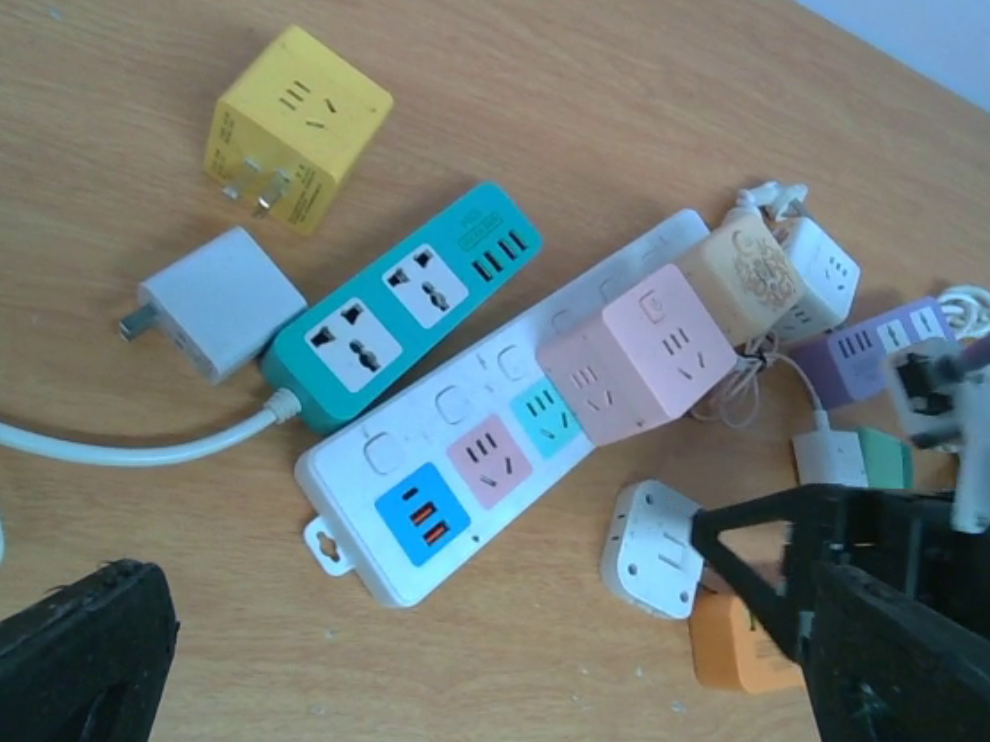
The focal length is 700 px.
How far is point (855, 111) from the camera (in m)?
0.646
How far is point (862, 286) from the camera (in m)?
0.562
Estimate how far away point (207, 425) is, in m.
0.301
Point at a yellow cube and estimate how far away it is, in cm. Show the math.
Pixel: (300, 115)
Opposite edges: (245, 198), (337, 56)
Size in pixels = sqrt((337 - 245)**2 + (198 - 56)**2) = 169 px
True size ~ 7.8 cm
Distance = focal length * true size / size in pixels = 700 * 7.8 / 169 = 32.3 cm
